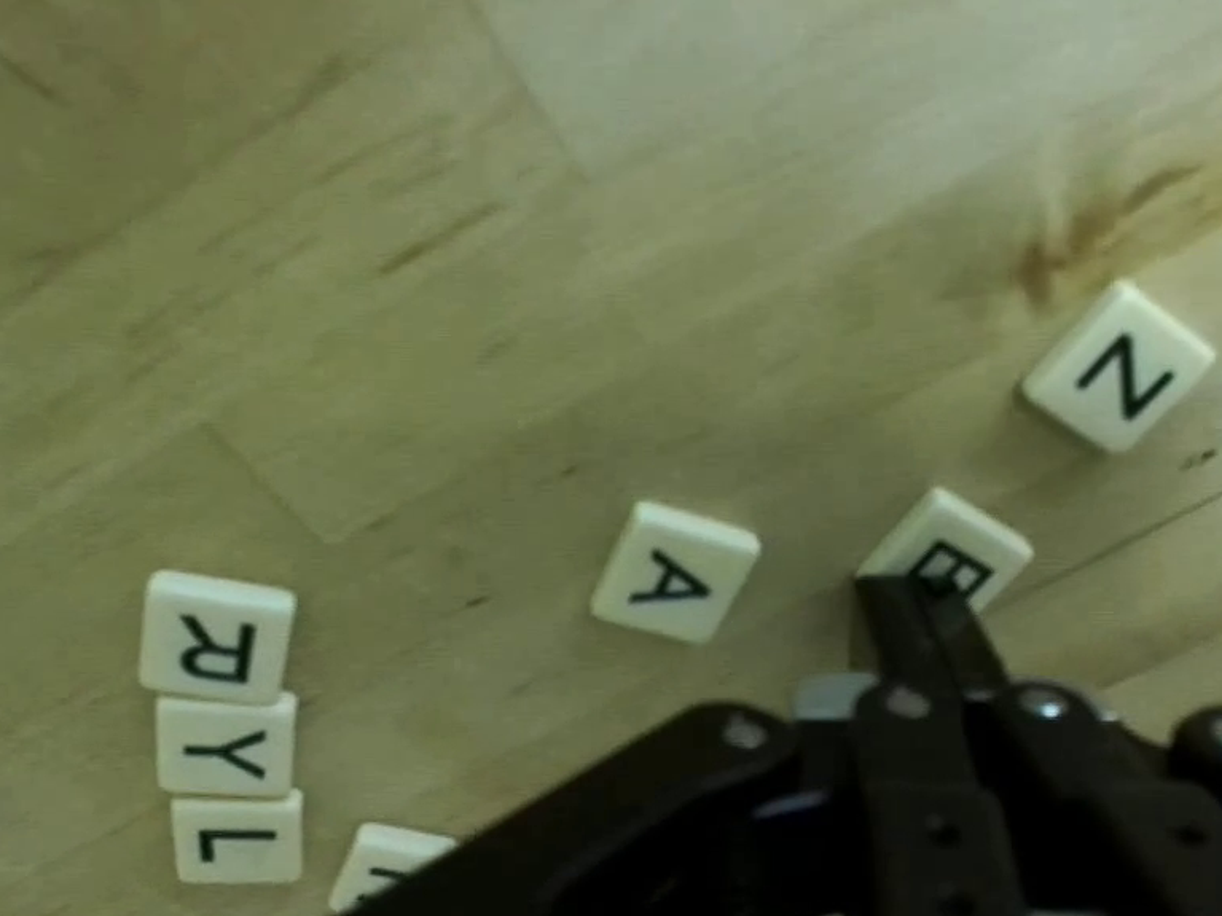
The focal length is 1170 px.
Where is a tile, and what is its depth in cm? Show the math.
Position in the image: (1108, 383)
Endpoints: (1068, 426), (1172, 316)
Apparent span = √((1172 - 1068)² + (426 - 316)²) = 151 px
Actual span ≈ 1.9 cm
Distance = focal length · actual span / apparent span = 1170 · 1.9 / 151 = 14.7 cm
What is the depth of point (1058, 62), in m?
0.13
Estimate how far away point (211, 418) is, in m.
0.14
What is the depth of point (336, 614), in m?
0.16
